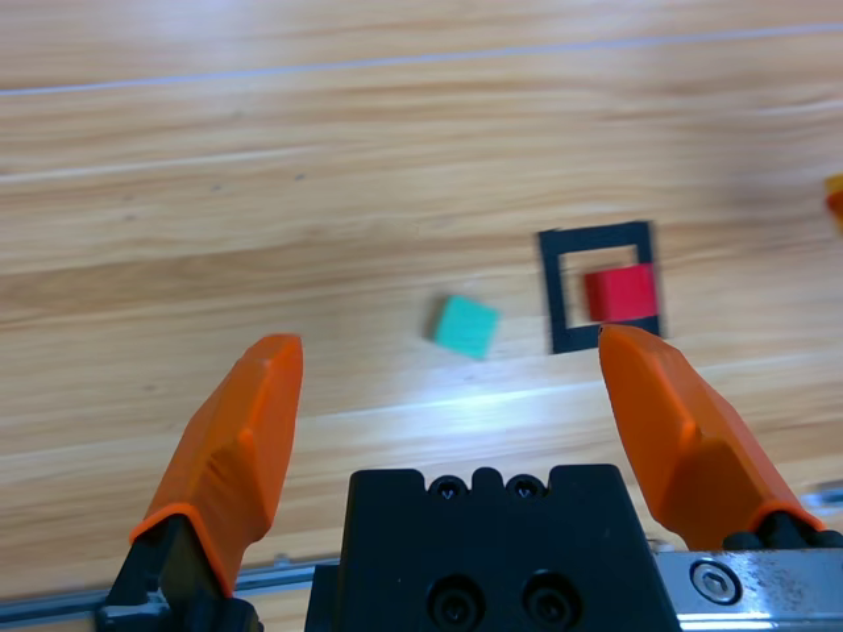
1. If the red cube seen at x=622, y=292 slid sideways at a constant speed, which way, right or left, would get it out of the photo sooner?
Right.
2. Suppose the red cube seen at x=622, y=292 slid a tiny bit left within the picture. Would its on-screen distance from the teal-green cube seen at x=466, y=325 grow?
No.
